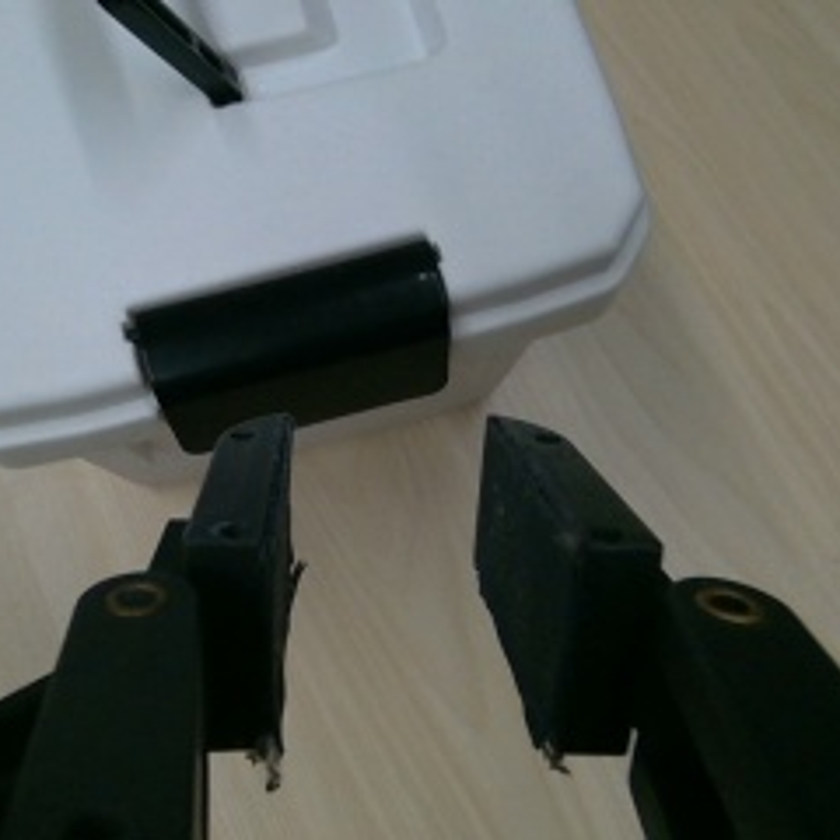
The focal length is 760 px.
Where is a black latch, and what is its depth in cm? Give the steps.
Location: (313, 344)
Edge pixels: (151, 386), (446, 311)
Size in pixels = sqrt((446 - 151)^2 + (386 - 311)^2) = 304 px
Actual size: about 6.6 cm
Depth = focal length * actual size / size in pixels = 760 * 6.6 / 304 = 16.5 cm
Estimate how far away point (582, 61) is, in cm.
18.0
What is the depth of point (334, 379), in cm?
17.3
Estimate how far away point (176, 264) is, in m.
0.168
